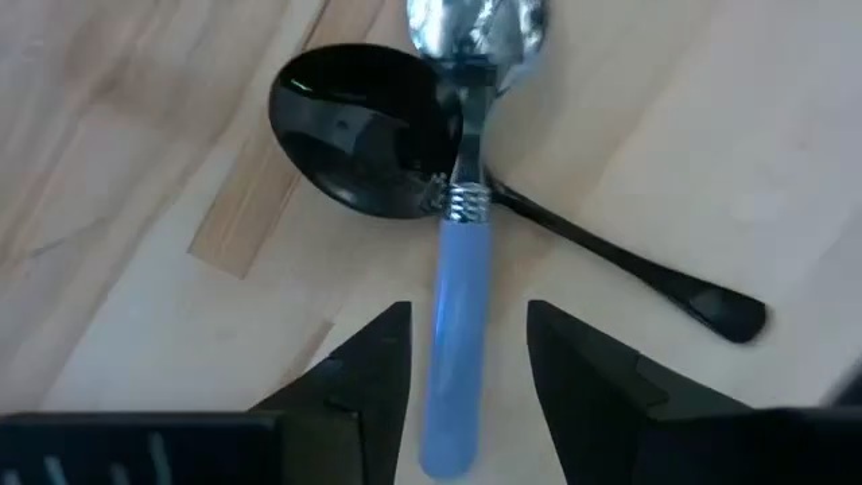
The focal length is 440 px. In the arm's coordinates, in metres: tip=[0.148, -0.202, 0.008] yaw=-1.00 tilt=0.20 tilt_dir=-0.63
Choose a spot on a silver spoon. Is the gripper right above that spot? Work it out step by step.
Silver spoon: pixel (477, 38)
Going straight down, the gripper lands at: (463, 304)
Error right in the picture ≈ 0.003 m
Error up in the picture ≈ 0.067 m
Picture right, in the arm's axes = (cos(yaw), sin(yaw)) = (cos(-1.00), sin(-1.00)) = (0.540, -0.841)
Picture up, in the arm's axes = (-sin(yaw), cos(yaw)) = (0.841, 0.540)
Move = error right × picture right + error up × picture up = 0.003 × (0.540, -0.841) + 0.067 × (0.841, 0.540) = (0.058, 0.034) m
New position = tip + move = (0.148, -0.202) + (0.058, 0.034) = (0.206, -0.168) m
Length of the move = √(0.058² + 0.034²) = 0.067 m
Lined up (within 0.02 m)? 0.067 ≥ 0.02, so no
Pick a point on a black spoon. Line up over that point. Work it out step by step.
Black spoon: pixel (364, 105)
Going straight down, the gripper lands at: (463, 304)
Error right in the picture ≈ -0.024 m
Error up in the picture ≈ 0.052 m
Picture right, in the arm's axes = (cos(yaw), sin(yaw)) = (cos(-1.00), sin(-1.00)) = (0.540, -0.841)
Picture up, in the arm's axes = (-sin(yaw), cos(yaw)) = (0.841, 0.540)
Move = error right × picture right + error up × picture up = -0.024 × (0.540, -0.841) + 0.052 × (0.841, 0.540) = (0.031, 0.048) m
New position = tip + move = (0.148, -0.202) + (0.031, 0.048) = (0.179, -0.154) m
Length of the move = √(0.031² + 0.048²) = 0.057 m
Already lined up (within 0.02 m)? 0.057 ≥ 0.02, so no
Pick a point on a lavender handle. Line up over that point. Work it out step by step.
Lavender handle: pixel (450, 433)
Going straight down, the gripper lands at: (463, 304)
Error right in the picture ≈ -0.003 m
Error up in the picture ≈ -0.040 m
Picture right, in the arm's axes = (cos(yaw), sin(yaw)) = (cos(-1.00), sin(-1.00)) = (0.540, -0.841)
Picture up, in the arm's axes = (-sin(yaw), cos(yaw)) = (0.841, 0.540)
Move = error right × picture right + error up × picture up = -0.003 × (0.540, -0.841) + (-0.040) × (0.841, 0.540) = (-0.035, -0.019) m
New position = tip + move = (0.148, -0.202) + (-0.035, -0.019) = (0.113, -0.221) m
Length of the move = √((-0.035)² + (-0.019)²) = 0.040 m
Already lined up (within 0.02 m)? 0.040 ≥ 0.02, so no
